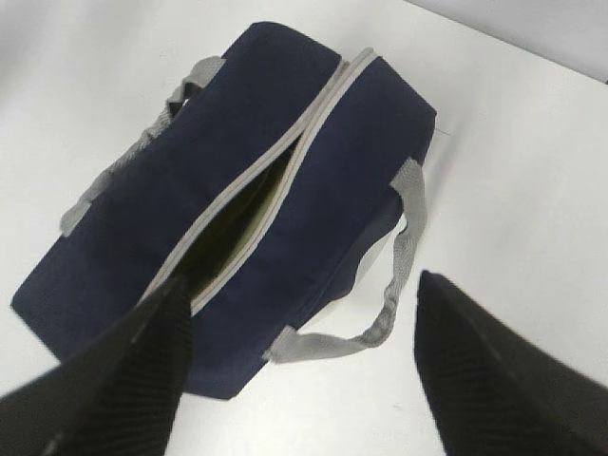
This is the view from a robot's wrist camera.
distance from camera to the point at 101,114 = 0.463 m
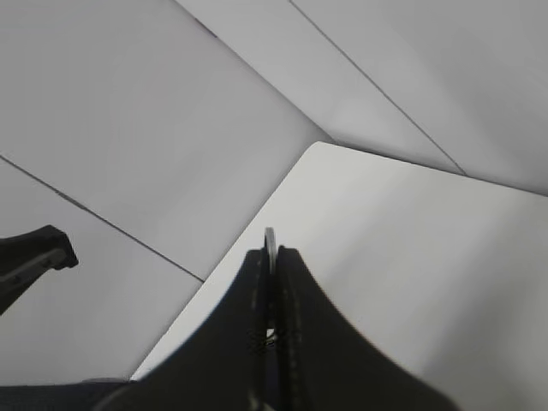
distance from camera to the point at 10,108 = 0.646 m
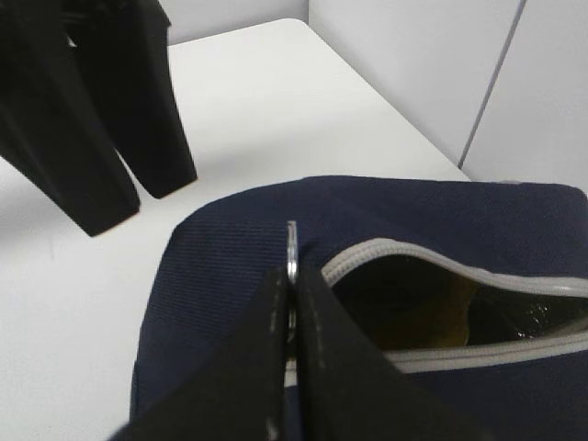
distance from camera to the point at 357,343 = 0.082 m
